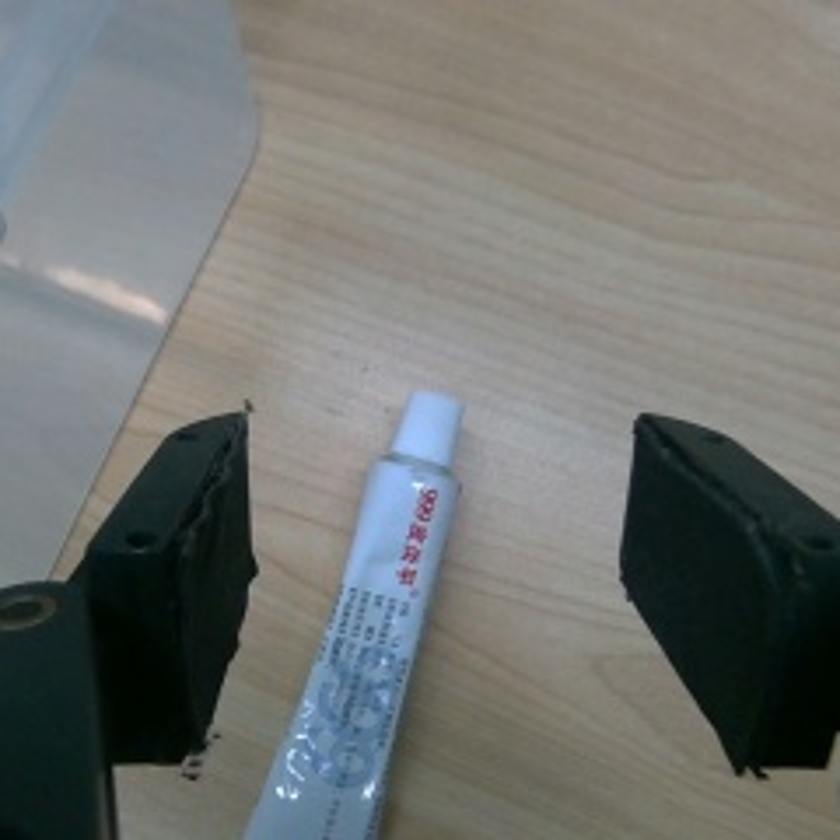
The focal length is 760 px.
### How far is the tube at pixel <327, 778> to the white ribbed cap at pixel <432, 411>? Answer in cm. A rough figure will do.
9

